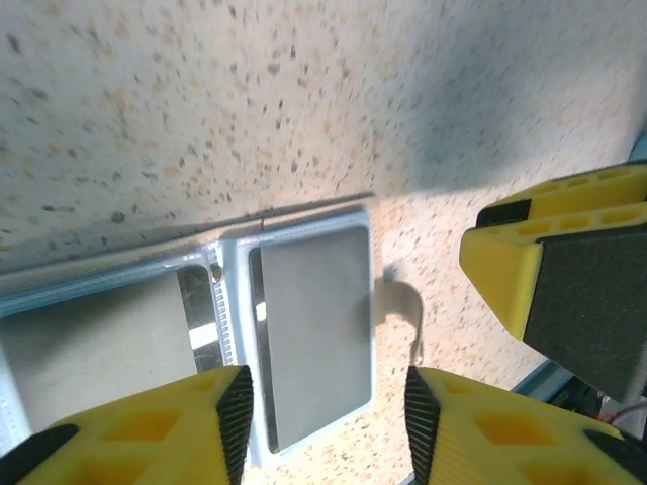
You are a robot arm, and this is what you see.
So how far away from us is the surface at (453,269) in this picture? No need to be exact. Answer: about 22 centimeters
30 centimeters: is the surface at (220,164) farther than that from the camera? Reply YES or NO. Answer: NO
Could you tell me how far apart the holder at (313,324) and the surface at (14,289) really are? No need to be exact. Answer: about 10 centimeters
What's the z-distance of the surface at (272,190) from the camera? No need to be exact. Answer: about 14 centimeters
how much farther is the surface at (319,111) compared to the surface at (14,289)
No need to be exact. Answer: about 5 centimeters
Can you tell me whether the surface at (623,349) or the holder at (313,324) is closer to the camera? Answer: the surface at (623,349)
